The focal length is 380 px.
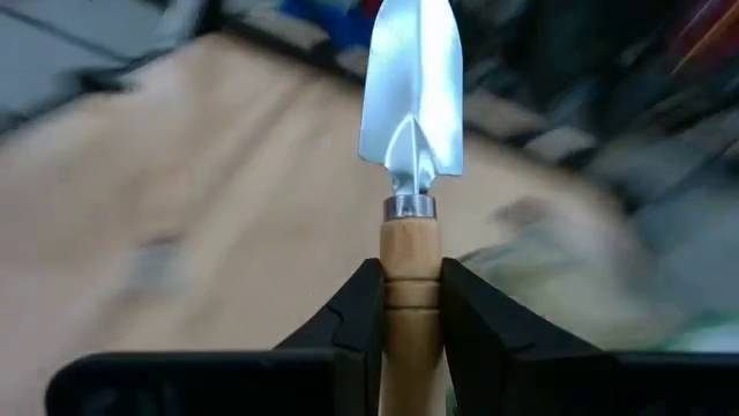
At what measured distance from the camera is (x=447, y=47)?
0.105 m

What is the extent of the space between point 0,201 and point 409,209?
347mm

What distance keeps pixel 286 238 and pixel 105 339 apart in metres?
0.158

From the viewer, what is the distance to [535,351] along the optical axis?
0.188 feet

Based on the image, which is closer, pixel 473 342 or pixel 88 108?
pixel 473 342

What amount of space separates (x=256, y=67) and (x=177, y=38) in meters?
0.111

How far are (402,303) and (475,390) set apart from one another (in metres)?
0.026

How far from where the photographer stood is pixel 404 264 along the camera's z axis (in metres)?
0.094

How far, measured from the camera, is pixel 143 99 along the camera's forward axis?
1.385 ft

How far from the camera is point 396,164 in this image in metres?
0.102

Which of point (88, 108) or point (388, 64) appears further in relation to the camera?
point (88, 108)

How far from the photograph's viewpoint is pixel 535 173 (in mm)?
647

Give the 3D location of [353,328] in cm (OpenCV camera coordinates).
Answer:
(-0.3, 2.0, 6.5)

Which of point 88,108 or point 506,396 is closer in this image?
point 506,396

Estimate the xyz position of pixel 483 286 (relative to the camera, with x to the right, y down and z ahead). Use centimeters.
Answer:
(2.6, 1.7, 8.5)

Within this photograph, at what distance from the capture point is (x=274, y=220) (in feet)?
1.206

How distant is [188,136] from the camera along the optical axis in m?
0.406

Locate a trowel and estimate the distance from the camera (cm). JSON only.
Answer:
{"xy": [411, 138], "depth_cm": 10.1}
